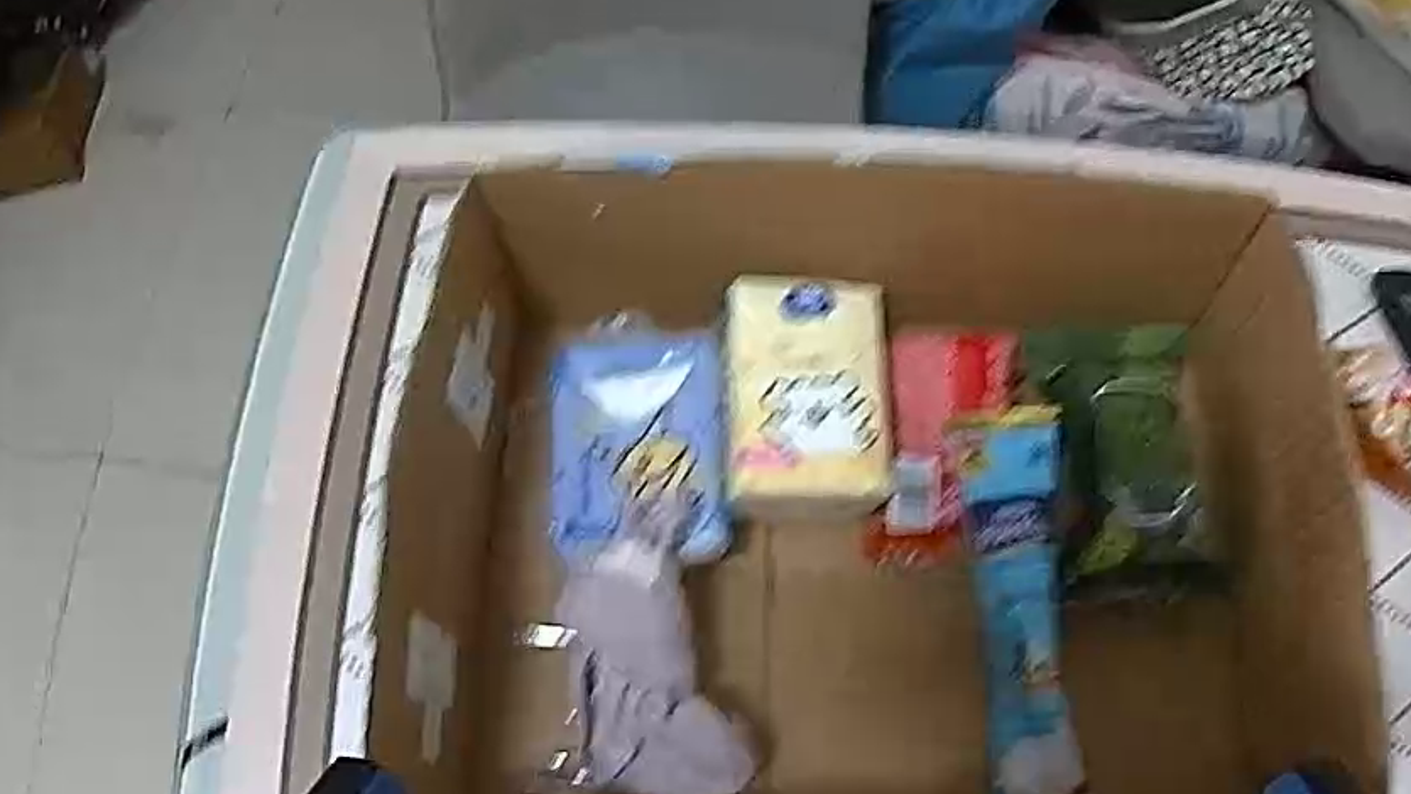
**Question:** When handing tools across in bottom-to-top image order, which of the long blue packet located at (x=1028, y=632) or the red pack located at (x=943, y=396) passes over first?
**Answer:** the long blue packet

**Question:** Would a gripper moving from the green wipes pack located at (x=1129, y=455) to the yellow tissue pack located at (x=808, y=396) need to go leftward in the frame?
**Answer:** yes

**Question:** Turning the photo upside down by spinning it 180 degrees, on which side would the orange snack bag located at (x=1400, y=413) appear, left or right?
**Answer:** left

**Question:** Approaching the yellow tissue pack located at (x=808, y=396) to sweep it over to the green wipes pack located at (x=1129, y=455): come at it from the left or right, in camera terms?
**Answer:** left

